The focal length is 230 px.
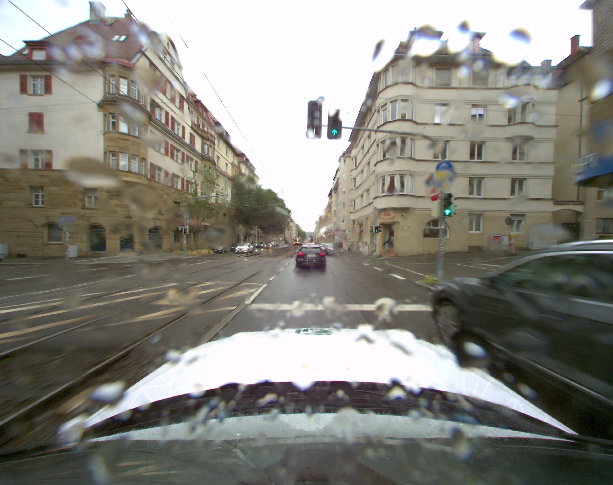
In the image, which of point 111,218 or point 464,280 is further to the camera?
point 111,218

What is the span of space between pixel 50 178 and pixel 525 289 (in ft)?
104

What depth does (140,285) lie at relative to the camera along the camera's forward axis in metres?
7.57

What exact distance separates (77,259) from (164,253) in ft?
23.4

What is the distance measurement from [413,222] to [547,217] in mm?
12012

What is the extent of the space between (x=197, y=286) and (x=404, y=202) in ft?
58.7

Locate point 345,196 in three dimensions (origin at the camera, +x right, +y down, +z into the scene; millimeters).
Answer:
(6447, -8190, 43149)

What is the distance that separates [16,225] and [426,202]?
121 feet

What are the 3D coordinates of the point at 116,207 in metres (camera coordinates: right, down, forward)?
(-17.35, -2.99, 20.48)

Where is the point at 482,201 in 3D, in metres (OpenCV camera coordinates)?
(15.30, -3.46, 20.46)

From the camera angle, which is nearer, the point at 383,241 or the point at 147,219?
the point at 383,241

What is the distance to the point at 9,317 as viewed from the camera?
426 centimetres

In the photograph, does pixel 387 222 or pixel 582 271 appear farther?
pixel 387 222

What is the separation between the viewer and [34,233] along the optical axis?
20544 millimetres

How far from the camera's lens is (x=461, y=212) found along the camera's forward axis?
806 inches

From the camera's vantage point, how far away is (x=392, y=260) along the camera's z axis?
17.0 m

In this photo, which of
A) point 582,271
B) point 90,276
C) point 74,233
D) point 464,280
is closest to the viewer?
point 582,271

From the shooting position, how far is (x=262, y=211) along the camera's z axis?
41295mm

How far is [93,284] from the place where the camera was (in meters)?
7.63

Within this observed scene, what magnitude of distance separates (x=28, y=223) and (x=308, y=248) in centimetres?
2643

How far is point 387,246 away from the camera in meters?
22.0

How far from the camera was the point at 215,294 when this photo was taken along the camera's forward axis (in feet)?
21.1

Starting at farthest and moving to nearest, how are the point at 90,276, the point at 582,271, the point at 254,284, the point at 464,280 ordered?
the point at 90,276, the point at 254,284, the point at 464,280, the point at 582,271
